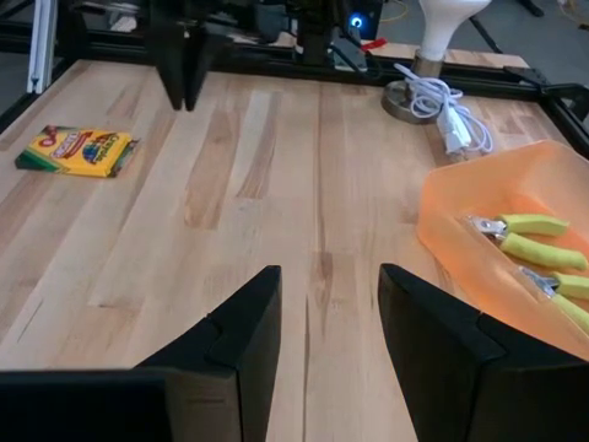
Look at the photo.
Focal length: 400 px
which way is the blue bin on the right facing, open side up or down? It's orange, not blue, and open side up.
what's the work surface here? a wooden tabletop
From where this photo was taken, how far away is the surface at (x=233, y=79)? Approx. 60.0 centimetres.
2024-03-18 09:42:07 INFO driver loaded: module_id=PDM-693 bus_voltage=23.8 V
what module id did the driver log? The logged module id is PDM-693.
Could you estimate how far the table at pixel (x=330, y=289) is from the camera? Approx. 34.4 centimetres.
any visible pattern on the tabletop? It has light and darker wood strips joined side by side, with visible grain.
